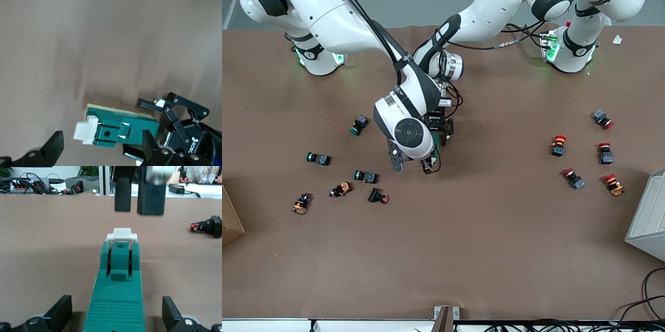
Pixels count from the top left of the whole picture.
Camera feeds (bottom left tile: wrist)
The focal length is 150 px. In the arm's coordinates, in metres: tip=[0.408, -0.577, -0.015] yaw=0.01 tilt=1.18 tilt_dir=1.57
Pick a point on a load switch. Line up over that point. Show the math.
Load switch: at (118, 296)
Going straight down, the gripper lands at: (116, 304)
Error right in the picture: about 0.003 m
Error up in the picture: about -0.022 m (as if seen from straight overhead; perspective puts the point's pixel above the landing spot)
Picture right, in the arm's axes = (cos(yaw), sin(yaw)) = (cos(0.01), sin(0.01)) = (1.000, 0.010)
Picture up, in the arm's axes = (-sin(yaw), cos(yaw)) = (-0.010, 1.000)
Move = error right * picture right + error up * picture up = 0.003 * (1.000, 0.010) + (-0.022) * (-0.010, 1.000) = (0.003, -0.022) m
New position = tip + move = (0.408, -0.577) + (0.003, -0.022) = (0.411, -0.599) m
Length of the move = sqrt(0.003^2 + (-0.022)^2) = 0.022 m
Lined up to begin with (within 0.02 m)? 0.022 >= 0.02, so no
